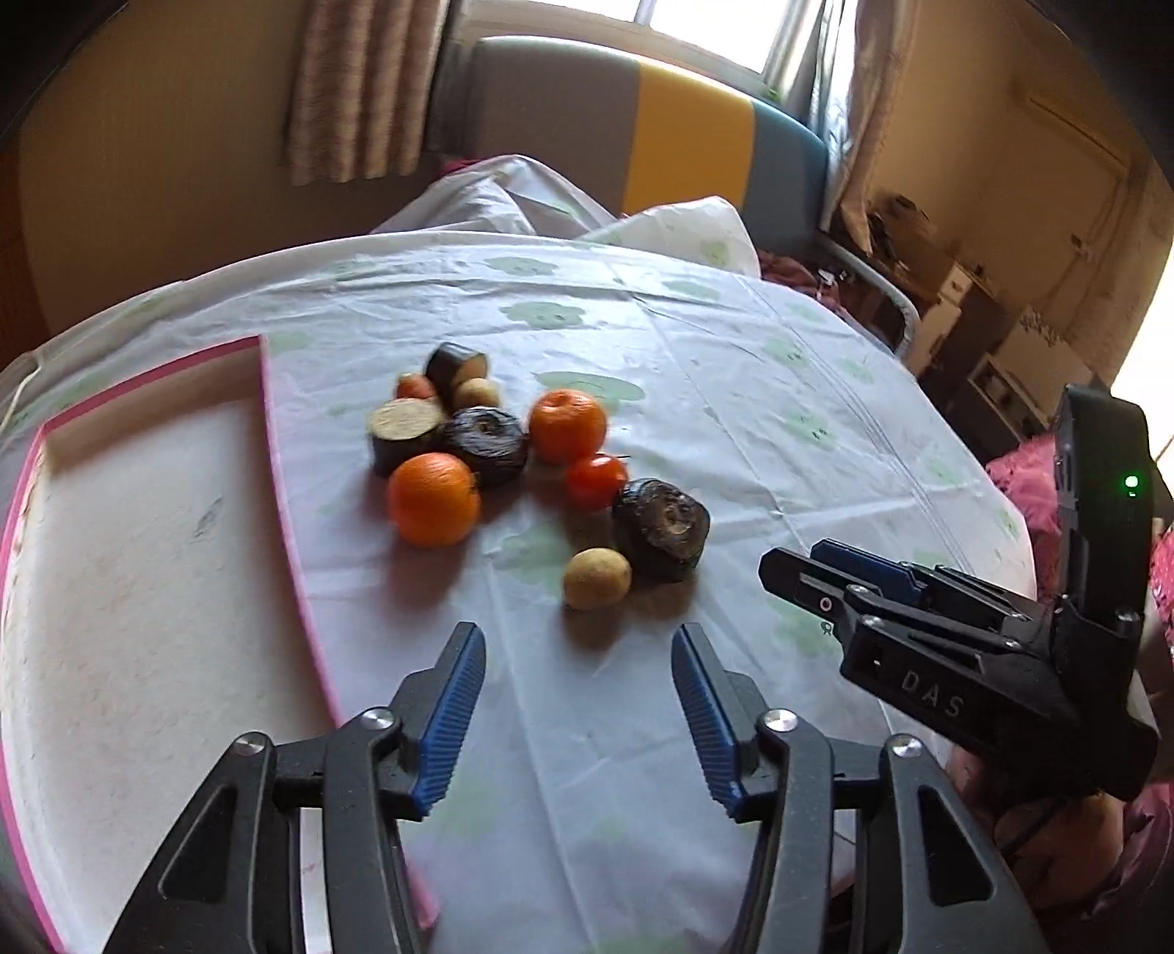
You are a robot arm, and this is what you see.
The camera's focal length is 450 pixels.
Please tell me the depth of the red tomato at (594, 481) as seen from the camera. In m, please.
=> 0.204 metres.
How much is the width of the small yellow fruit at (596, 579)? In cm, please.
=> Around 2.7 centimetres, I'd say.
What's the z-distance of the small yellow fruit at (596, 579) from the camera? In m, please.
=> Close to 0.171 metres.
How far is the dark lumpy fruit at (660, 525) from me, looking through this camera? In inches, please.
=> It's 7.4 inches away.
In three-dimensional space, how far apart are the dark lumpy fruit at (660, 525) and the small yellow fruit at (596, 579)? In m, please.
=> I'd say 0.038 metres.
